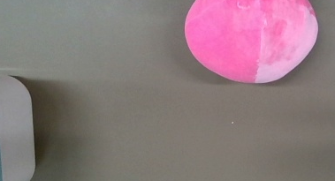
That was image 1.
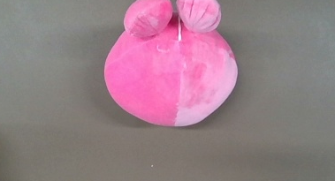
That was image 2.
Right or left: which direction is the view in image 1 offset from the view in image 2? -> left
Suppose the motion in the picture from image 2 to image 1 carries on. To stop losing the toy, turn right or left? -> right
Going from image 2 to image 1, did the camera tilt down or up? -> down
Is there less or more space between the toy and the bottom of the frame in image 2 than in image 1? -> less
